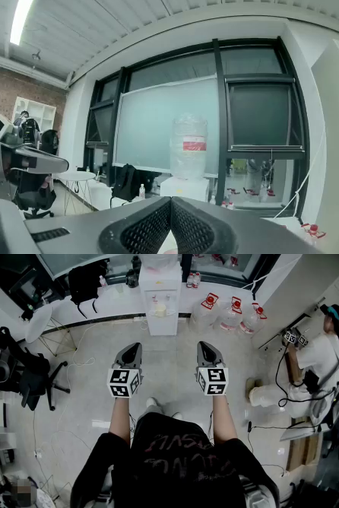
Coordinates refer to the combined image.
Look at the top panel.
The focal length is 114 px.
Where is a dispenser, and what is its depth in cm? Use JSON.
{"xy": [184, 187], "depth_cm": 67.6}
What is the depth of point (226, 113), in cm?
113.5
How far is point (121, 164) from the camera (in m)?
1.762
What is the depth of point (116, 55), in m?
1.683
